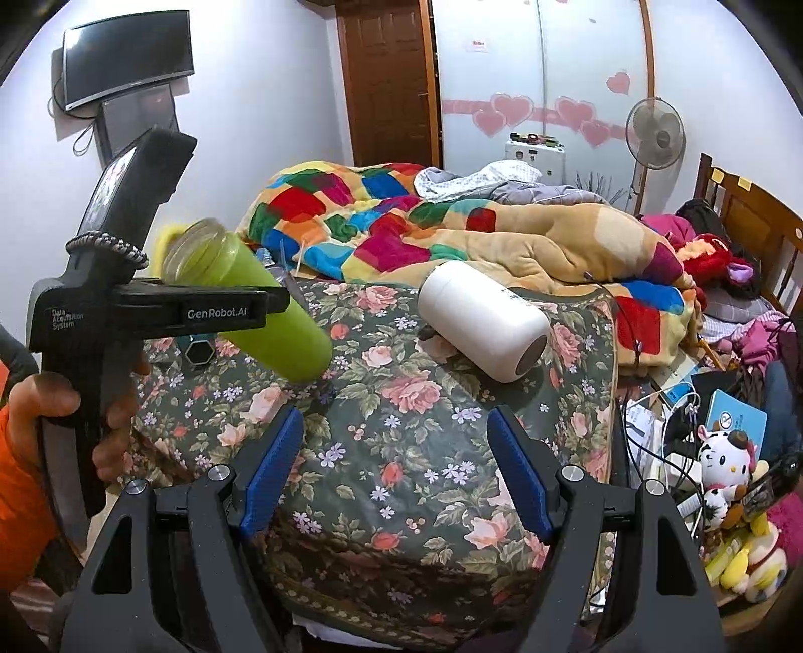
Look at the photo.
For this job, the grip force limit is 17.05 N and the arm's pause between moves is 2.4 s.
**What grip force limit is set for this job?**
The grip force limit is 17.05 N.

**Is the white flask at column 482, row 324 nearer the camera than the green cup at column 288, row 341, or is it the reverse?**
The green cup is in front.

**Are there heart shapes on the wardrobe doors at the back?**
Yes

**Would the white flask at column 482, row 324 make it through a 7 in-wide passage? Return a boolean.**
True

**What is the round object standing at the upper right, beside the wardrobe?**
An electric fan

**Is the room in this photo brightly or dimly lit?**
Brightly

